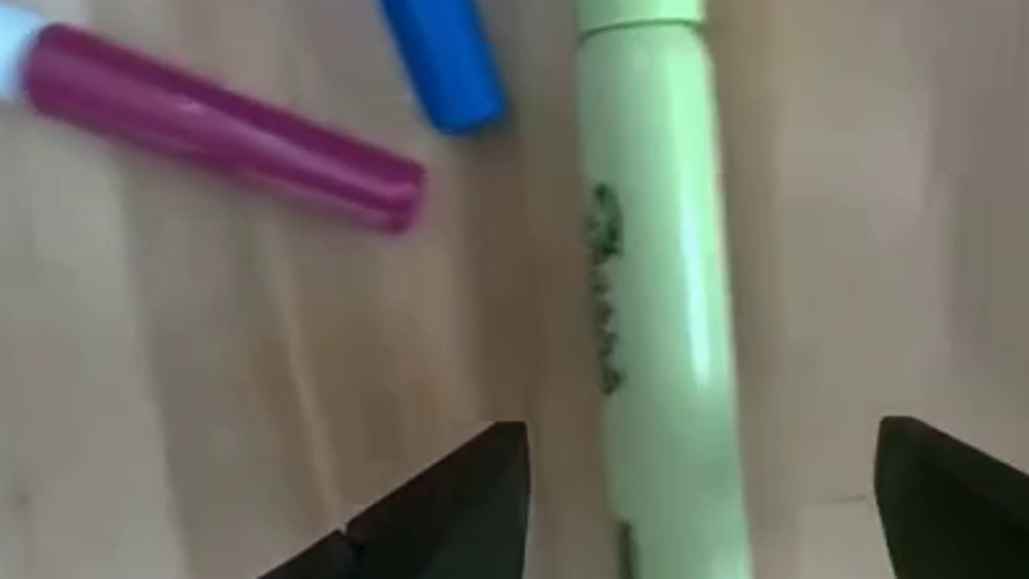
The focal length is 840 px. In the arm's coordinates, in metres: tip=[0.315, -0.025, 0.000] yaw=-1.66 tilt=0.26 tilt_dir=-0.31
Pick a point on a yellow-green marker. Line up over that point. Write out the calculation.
Yellow-green marker: pixel (657, 360)
Going straight down, the gripper lands at: (713, 451)
Gap right in the picture ≈ -0.007 m
Gap up in the picture ≈ 0.012 m
Picture right, in the arm's axes = (cos(yaw), sin(yaw)) = (cos(-1.66), sin(-1.66)) = (-0.089, -0.996)
Picture up, in the arm's axes = (-sin(yaw), cos(yaw)) = (0.996, -0.089)
Move = gap right × picture right + gap up × picture up = -0.007 × (-0.089, -0.996) + 0.012 × (0.996, -0.089) = (0.013, 0.006) m
Goal = tip + move = (0.315, -0.025) + (0.013, 0.006) = (0.328, -0.019) m
Distance to move = √(0.013² + 0.006²) = 0.014 m
Lined up before the move (within 0.02 m)? 0.014 < 0.02, so yes
